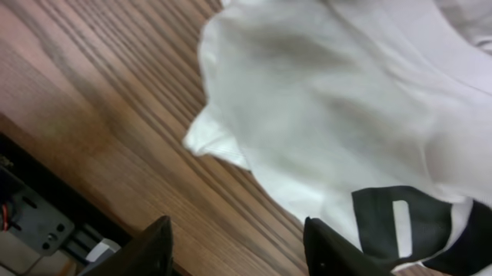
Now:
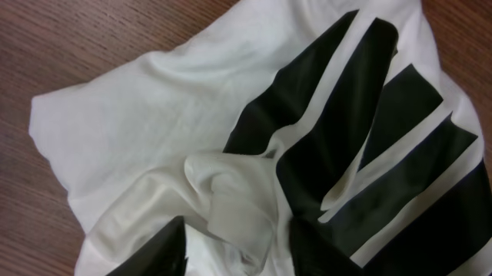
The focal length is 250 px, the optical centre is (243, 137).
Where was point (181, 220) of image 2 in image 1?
on the gripper
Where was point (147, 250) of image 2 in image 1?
on the gripper
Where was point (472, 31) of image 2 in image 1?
out of view
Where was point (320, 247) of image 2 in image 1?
on the gripper
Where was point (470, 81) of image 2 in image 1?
out of view
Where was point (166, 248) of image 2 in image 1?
on the gripper
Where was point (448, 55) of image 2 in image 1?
out of view
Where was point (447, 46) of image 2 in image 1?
out of view
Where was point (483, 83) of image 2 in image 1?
out of view
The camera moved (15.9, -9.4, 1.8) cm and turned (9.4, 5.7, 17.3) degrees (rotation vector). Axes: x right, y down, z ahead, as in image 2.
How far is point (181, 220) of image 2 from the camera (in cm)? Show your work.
Match in image 1: it moves with the camera, so can't triangulate
Depth ≈ 8.8 cm
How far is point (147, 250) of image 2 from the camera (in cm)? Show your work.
Match in image 1: it moves with the camera, so can't triangulate
Depth ≈ 6.6 cm
